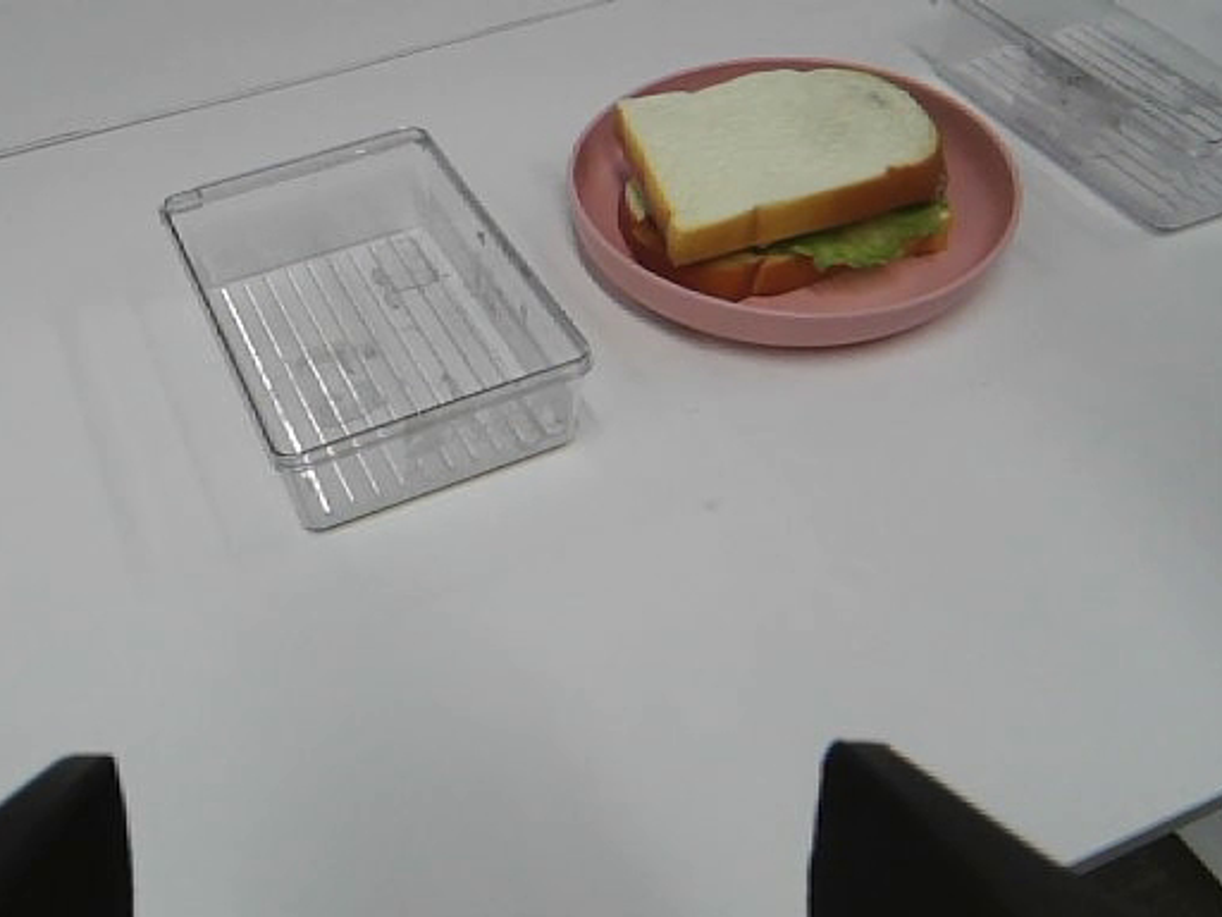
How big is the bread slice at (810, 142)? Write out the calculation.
Real span ≈ 13.3 cm
Opposite edges: (642, 185), (924, 114)
Span in pixels = √((924 - 642)² + (185 - 114)²) = 291 px
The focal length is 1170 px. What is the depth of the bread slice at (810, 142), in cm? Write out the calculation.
Distance from the camera = focal length × real span / span in pixels = 1170 × 13.3 / 291 = 53.5 cm
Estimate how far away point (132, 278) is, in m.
0.59
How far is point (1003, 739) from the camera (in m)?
0.40
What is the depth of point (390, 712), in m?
0.41
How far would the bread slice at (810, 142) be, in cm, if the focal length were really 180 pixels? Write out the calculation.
Distance from the camera = focal length × real span / span in pixels = 180 × 13.3 / 291 = 8.2 cm
